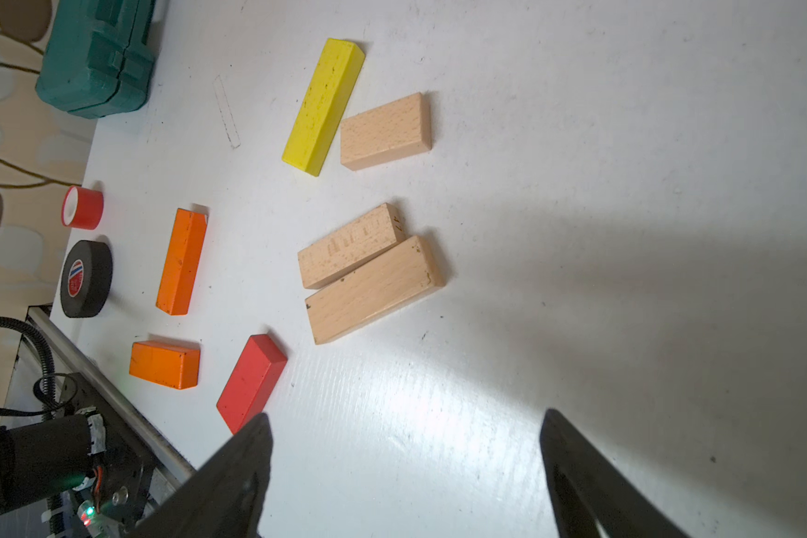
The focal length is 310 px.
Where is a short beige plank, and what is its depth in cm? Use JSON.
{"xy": [401, 276], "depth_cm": 17.5}
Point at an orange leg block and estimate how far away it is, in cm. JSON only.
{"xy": [166, 365], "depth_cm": 27.0}
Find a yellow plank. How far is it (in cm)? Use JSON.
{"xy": [336, 71], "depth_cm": 22.0}
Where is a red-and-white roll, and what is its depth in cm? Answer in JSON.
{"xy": [83, 200], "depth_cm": 39.8}
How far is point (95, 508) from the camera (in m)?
0.301
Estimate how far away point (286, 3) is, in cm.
27.7
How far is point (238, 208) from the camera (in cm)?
27.1
